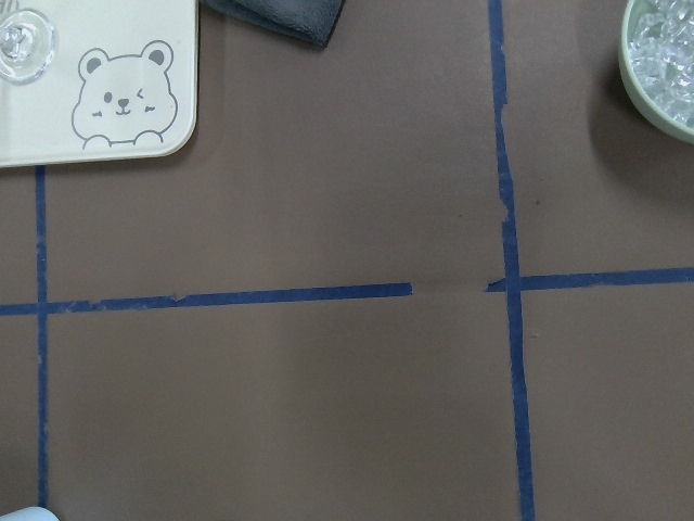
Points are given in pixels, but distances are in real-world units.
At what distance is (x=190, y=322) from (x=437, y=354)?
20.1 centimetres

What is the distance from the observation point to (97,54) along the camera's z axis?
0.444 m

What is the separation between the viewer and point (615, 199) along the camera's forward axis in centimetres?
35.2

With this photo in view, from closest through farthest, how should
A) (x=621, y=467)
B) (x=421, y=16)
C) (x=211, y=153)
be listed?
(x=621, y=467)
(x=421, y=16)
(x=211, y=153)

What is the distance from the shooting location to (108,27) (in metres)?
0.443

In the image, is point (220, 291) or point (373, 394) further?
point (220, 291)

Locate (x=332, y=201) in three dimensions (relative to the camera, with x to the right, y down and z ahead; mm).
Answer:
(-13, -45, 394)

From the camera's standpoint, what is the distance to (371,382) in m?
0.379

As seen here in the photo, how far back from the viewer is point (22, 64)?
45.9cm

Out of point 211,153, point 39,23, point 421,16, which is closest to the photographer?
point 421,16

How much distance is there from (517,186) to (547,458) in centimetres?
19.4

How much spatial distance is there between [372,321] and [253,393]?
112mm

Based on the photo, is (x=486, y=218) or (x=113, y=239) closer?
(x=486, y=218)

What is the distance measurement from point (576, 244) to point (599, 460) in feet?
0.490

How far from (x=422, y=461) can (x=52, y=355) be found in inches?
12.85

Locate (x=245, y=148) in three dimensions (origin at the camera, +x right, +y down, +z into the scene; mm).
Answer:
(-84, -91, 412)

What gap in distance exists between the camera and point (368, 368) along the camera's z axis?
0.380 m

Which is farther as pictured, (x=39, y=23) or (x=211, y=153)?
(x=39, y=23)

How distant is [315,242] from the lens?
0.395 meters

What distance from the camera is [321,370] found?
387mm

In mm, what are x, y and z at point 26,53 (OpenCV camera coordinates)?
(-296, -189, 459)

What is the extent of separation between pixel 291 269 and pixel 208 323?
8.2 centimetres

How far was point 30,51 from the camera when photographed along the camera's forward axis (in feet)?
1.502
